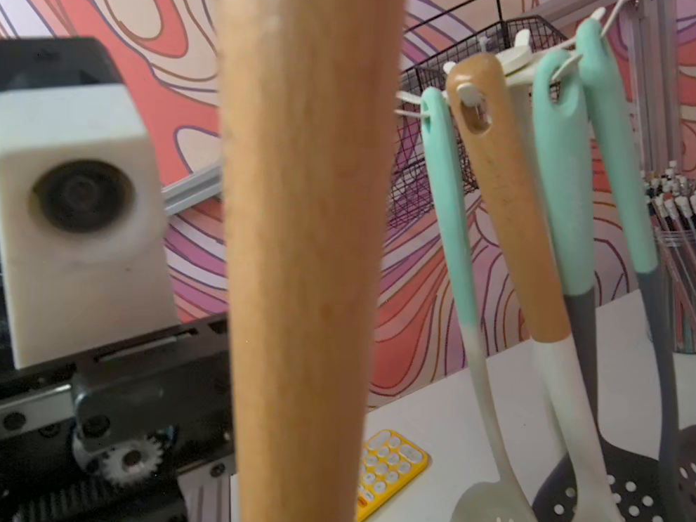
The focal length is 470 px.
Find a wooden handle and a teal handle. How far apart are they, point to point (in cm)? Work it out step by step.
Wooden handle: pixel (492, 142), depth ≈ 19.3 cm
Teal handle: pixel (558, 119), depth ≈ 18.7 cm
Gap across the image ≈ 2.4 cm
Depth gap = 19.3 − 18.7 = 0.6 cm
Distance = √(gap across the image² + depth gap²) = √(2.4² + 0.6²) = 2.5 cm
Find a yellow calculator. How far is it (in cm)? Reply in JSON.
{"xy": [394, 459], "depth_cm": 58.9}
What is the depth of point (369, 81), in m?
0.042
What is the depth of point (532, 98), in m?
0.189
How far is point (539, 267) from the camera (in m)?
0.212
